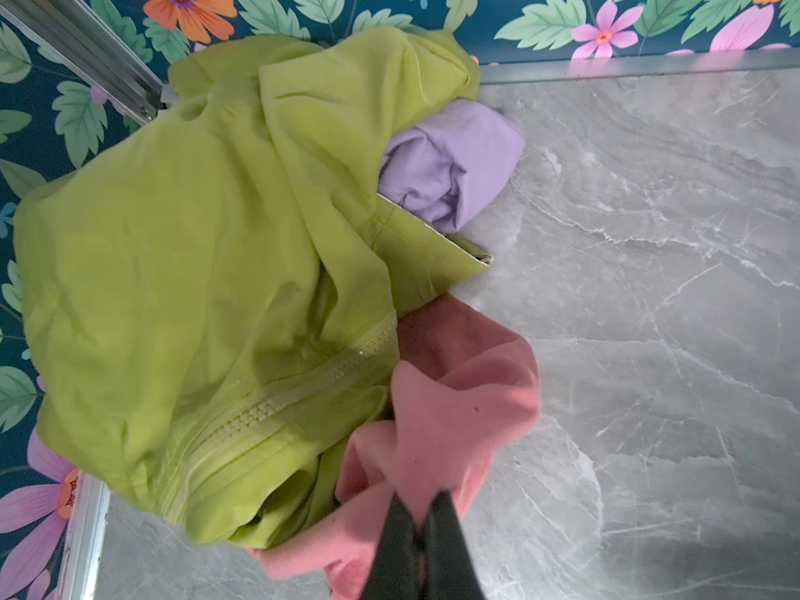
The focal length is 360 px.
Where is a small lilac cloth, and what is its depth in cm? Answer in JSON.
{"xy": [449, 166], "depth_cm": 25.0}
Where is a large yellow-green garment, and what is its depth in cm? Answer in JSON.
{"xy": [183, 264], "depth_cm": 20.1}
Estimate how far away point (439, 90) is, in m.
0.236
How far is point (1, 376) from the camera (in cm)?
28.5
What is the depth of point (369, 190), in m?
0.217
